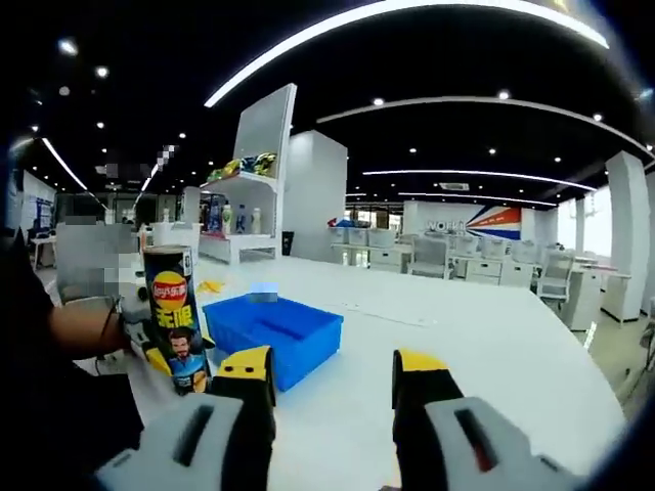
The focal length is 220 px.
Pixel (249, 356) and pixel (312, 383) differ in depth, and the closer of them is pixel (249, 356).
The range from the camera to pixel (447, 326) is 48 cm.
Seen from the camera, of pixel (328, 400) and pixel (496, 151) the further one is pixel (496, 151).
Pixel (227, 300) has a depth from the camera of 40 cm.
